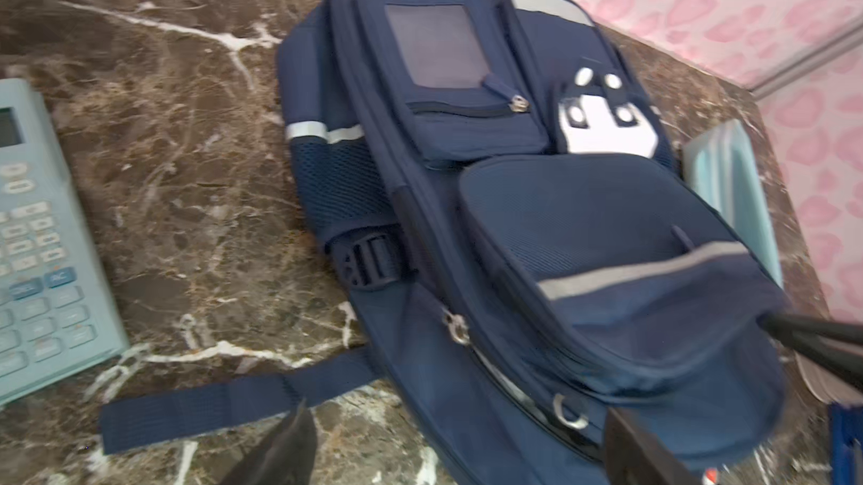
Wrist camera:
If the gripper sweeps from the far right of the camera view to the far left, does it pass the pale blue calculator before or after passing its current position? after
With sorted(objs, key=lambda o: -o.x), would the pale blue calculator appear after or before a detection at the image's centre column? after
